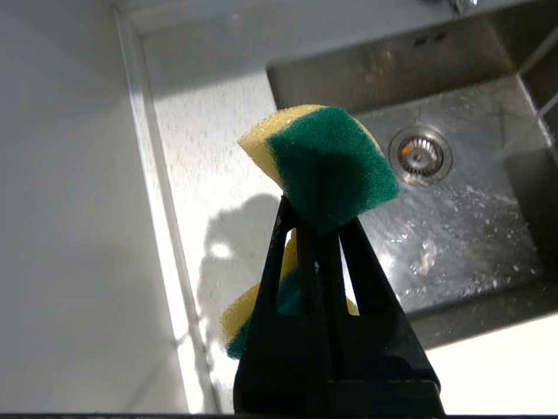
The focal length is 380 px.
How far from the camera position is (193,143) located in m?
0.50

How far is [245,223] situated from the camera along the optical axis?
0.47 m

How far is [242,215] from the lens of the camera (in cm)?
47.1

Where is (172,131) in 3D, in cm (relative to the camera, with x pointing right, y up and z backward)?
(-14.1, 10.3, -51.0)

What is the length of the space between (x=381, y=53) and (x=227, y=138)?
0.27 meters

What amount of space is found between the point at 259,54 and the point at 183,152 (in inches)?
7.07

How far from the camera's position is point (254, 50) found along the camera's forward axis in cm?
54.8

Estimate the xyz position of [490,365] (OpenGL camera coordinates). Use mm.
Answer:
(219, -162, -389)

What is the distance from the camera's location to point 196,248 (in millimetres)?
460

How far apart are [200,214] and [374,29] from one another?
36.2 cm

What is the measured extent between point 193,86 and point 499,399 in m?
0.52

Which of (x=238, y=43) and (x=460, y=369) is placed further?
(x=238, y=43)

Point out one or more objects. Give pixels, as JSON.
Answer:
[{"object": "yellow-and-green scouring sponge", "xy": [324, 160]}]

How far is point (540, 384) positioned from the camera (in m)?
0.37

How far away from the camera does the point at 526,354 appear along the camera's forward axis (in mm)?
392

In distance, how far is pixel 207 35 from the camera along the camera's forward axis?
560 mm
